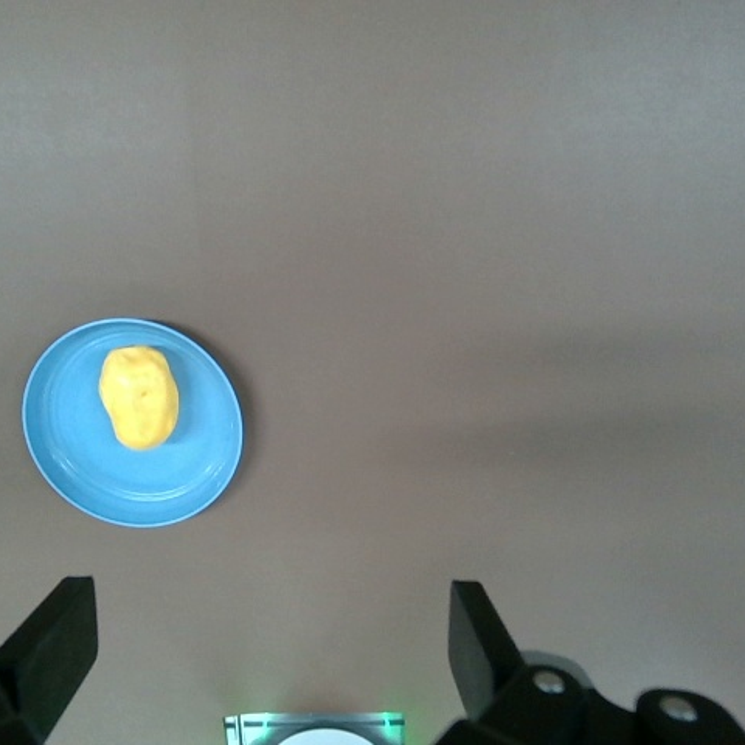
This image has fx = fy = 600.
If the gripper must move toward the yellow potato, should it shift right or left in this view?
left

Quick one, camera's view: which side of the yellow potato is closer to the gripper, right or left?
right

